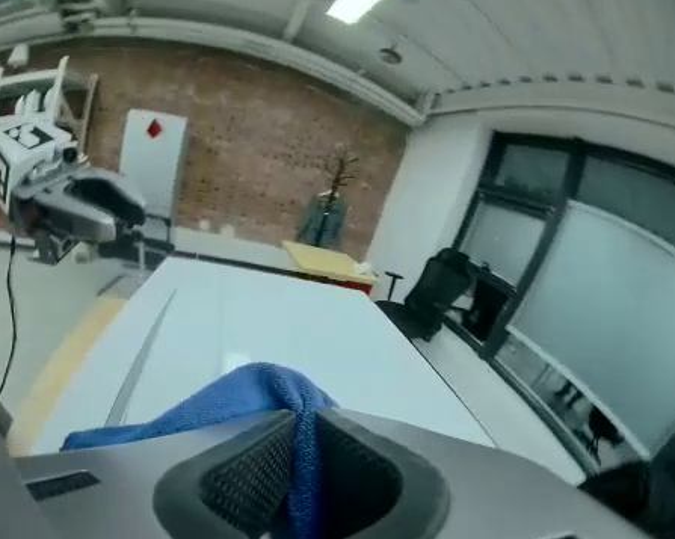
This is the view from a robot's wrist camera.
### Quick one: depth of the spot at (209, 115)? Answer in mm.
2130 mm

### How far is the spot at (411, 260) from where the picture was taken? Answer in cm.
279.6 cm

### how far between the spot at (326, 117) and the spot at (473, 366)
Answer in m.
3.209 m

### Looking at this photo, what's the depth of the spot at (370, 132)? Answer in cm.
294.2 cm

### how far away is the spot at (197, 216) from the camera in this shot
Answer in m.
2.493 m

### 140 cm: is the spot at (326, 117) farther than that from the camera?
yes

